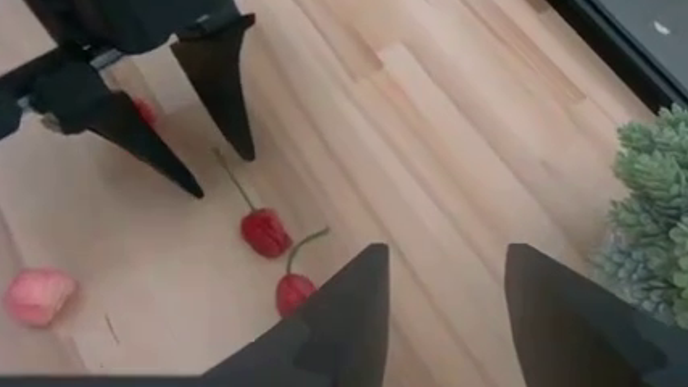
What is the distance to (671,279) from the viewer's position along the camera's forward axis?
0.692ft

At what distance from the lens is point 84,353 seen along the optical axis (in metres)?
0.26

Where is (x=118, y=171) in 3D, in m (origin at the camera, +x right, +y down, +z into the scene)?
(-0.122, -0.012, 0.300)

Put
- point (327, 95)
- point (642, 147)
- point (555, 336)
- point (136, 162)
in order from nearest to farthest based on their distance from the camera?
point (555, 336) < point (642, 147) < point (136, 162) < point (327, 95)

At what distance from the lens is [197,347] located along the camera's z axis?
0.27m

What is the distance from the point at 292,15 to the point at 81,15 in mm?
170

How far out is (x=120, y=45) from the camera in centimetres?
20.6

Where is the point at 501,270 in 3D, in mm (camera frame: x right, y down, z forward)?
(92, 44, 296)

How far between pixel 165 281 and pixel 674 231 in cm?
24.0

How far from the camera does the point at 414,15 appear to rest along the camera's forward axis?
374 millimetres

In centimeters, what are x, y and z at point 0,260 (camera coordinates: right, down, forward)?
(-16.5, 3.2, 27.5)

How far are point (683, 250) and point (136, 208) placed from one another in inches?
10.42

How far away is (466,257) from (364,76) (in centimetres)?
13.6

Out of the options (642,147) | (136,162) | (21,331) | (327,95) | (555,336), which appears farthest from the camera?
(327,95)

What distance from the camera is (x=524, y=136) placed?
0.34 m

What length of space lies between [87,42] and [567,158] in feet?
0.92

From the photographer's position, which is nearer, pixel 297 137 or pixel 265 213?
pixel 265 213

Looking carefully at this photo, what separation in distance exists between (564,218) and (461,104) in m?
0.10

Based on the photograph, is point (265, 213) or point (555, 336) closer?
point (555, 336)

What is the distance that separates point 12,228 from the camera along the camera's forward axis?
0.28 metres

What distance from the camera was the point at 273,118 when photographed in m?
0.32

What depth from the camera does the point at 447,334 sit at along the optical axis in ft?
0.91

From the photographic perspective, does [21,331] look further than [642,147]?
Yes
